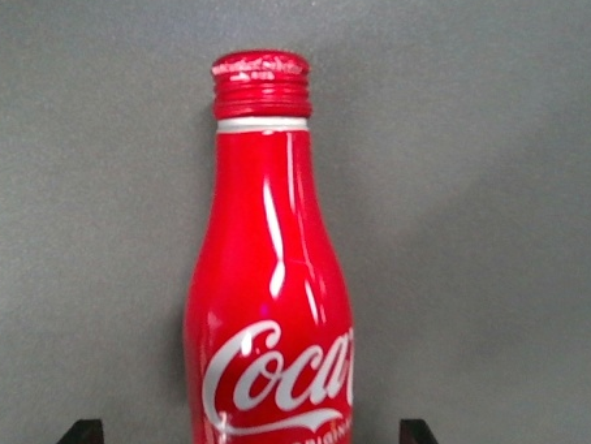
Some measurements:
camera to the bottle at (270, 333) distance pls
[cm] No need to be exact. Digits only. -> 12
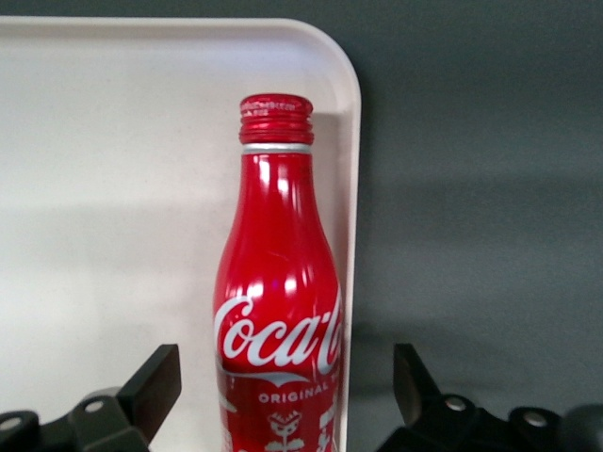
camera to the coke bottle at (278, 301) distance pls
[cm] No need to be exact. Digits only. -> 13
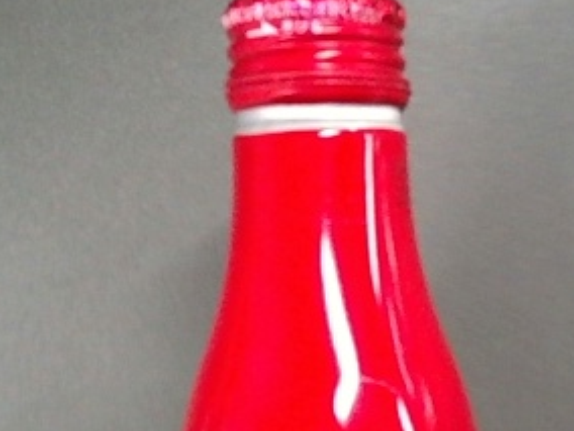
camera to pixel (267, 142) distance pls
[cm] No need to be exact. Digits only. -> 11
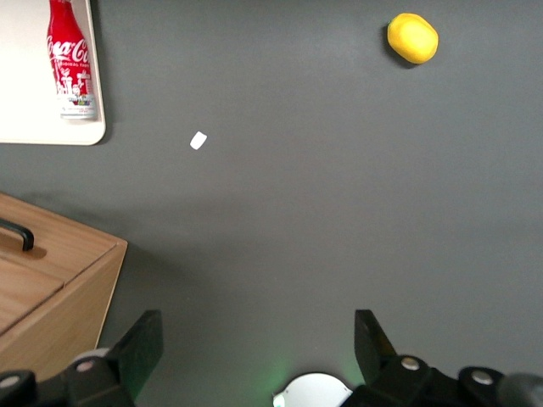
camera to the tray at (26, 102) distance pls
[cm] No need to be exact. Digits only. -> 54
